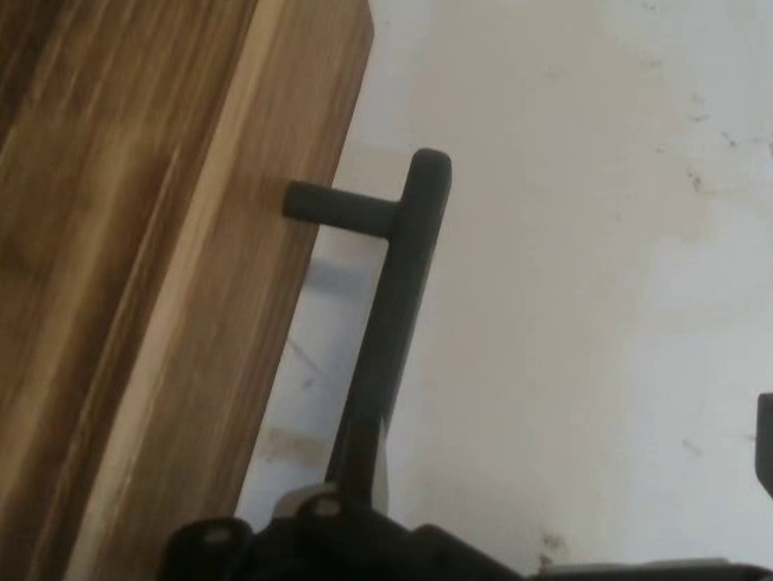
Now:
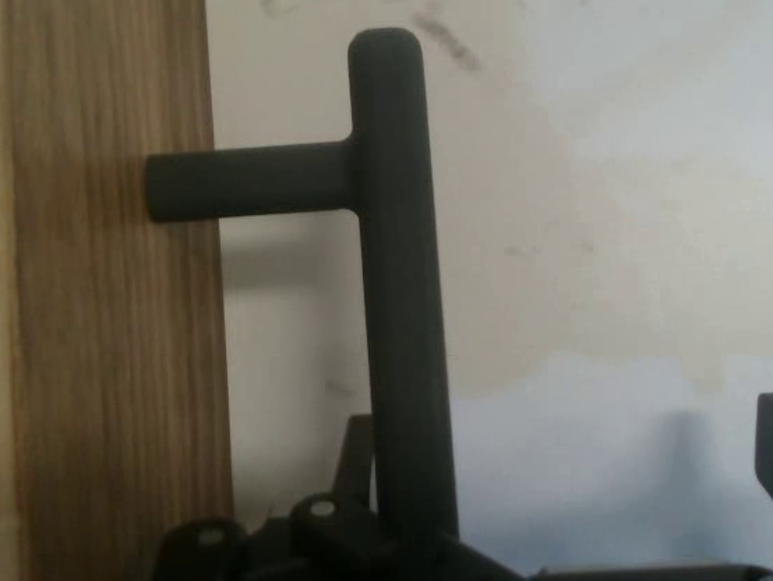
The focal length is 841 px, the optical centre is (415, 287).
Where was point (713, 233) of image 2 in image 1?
out of view
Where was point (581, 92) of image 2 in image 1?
out of view
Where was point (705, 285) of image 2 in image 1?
out of view
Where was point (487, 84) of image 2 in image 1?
out of view
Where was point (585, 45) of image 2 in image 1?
out of view
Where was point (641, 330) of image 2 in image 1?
out of view
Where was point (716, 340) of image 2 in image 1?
out of view
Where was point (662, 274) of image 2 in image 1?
out of view
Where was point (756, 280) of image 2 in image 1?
out of view
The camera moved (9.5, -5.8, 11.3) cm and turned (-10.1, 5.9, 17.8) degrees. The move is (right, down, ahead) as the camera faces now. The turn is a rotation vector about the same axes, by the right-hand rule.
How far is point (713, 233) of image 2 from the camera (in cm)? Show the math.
Same point in image 1: out of view, so can't triangulate
Estimated depth ≈ 23.2 cm
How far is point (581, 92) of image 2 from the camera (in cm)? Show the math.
Same point in image 1: out of view, so can't triangulate
Estimated depth ≈ 23.7 cm
